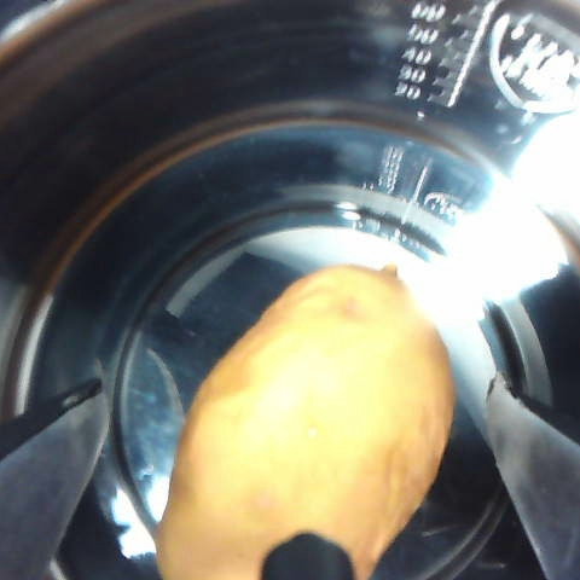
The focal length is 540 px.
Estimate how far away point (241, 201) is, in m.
0.18
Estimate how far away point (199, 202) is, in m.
0.17
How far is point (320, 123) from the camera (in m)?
0.16
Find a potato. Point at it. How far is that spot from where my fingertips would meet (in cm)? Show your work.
Where the fingertips would meet: pixel (297, 393), depth ≈ 13.4 cm
Potato: pixel (317, 429), depth ≈ 10.6 cm
Ahead = object depth - fingertip depth = 10.6 - 13.4 = -2.8 cm
Right of the fingertips ≈ 0.4 cm
Down from the fingertips ≈ 0.2 cm
Total distance = sqrt(ahead^2 + right^2 + down^2) = sqrt((-2.8)^2 + 0.4^2 + 0.2^2) = 2.8 cm
